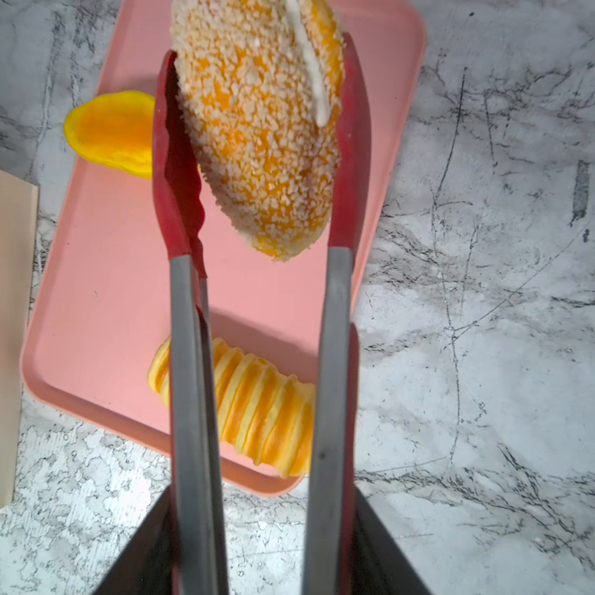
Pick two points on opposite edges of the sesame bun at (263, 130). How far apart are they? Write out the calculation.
Physical size ≈ 4.5 cm
Opposite edges: (187, 130), (335, 130)
Size in the image = 335 - 187 = 148 px
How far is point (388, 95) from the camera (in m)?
0.285
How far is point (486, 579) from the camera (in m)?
0.257
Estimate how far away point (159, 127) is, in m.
0.103
